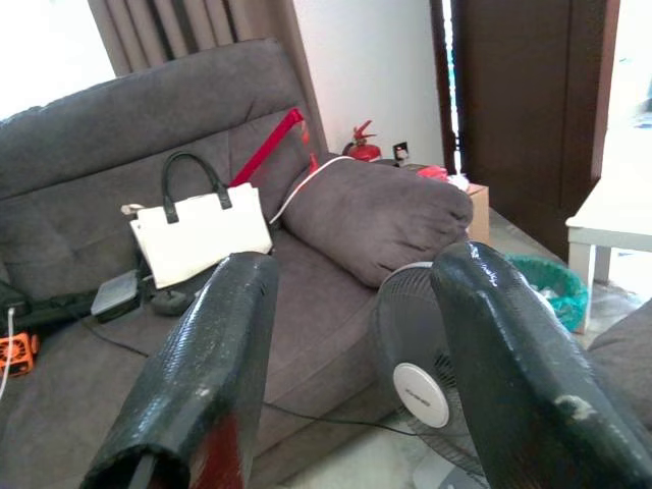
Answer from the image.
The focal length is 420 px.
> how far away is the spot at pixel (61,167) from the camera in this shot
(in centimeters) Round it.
98 cm
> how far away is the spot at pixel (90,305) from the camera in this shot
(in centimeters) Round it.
91 cm
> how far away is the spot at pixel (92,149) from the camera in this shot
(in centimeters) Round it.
100 cm
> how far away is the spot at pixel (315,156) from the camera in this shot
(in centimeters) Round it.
117 cm
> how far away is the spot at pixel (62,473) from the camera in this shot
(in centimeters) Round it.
63 cm
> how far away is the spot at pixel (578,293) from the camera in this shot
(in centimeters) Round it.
90 cm
